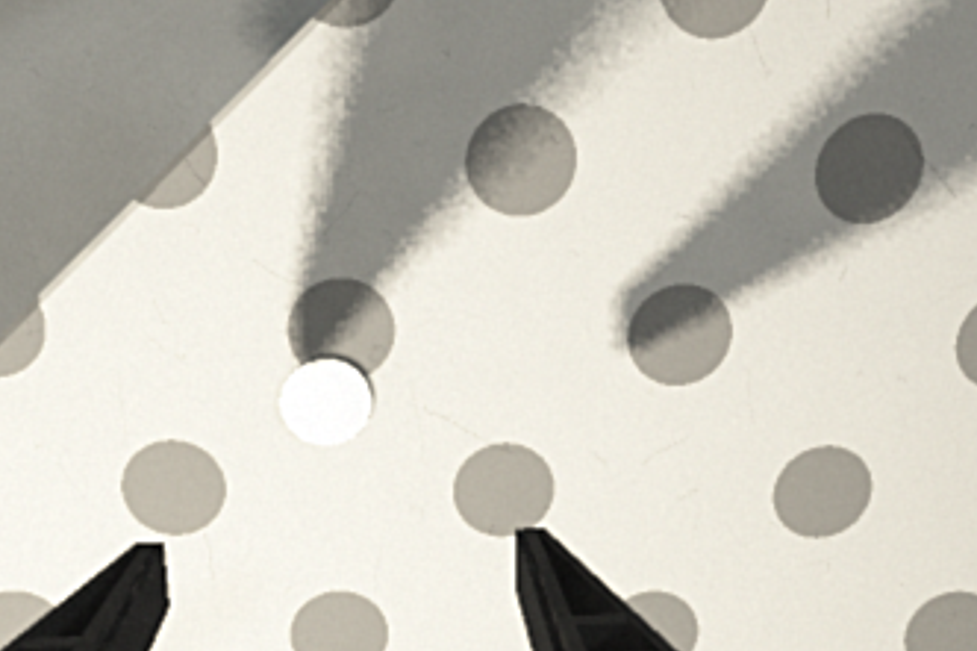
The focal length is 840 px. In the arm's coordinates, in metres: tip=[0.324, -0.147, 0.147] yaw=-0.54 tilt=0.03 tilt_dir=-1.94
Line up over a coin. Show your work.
Coin: pixel (325, 402)
Spot straight below the gripper: (354, 439)
Gap right in the picture ~ -0.006 m
Gap up in the picture ~ 0.010 m
Picture right, in the arm's axes = (cos(yaw), sin(yaw)) = (cos(-0.54), sin(-0.54)) = (0.858, -0.514)
Picture up, in the arm's axes = (-sin(yaw), cos(yaw)) = (0.514, 0.858)
Move = gap right * picture right + gap up * picture up = -0.006 * (0.858, -0.514) + 0.010 * (0.514, 0.858) = (0.000, 0.012) m
Target = tip + move = (0.324, -0.147) + (0.000, 0.012) = (0.324, -0.135) m
Distance to move = sqrt(0.000**2 + 0.012**2) = 0.012 m
Lined up already (within 0.02 m)? 0.012 < 0.02, so yes
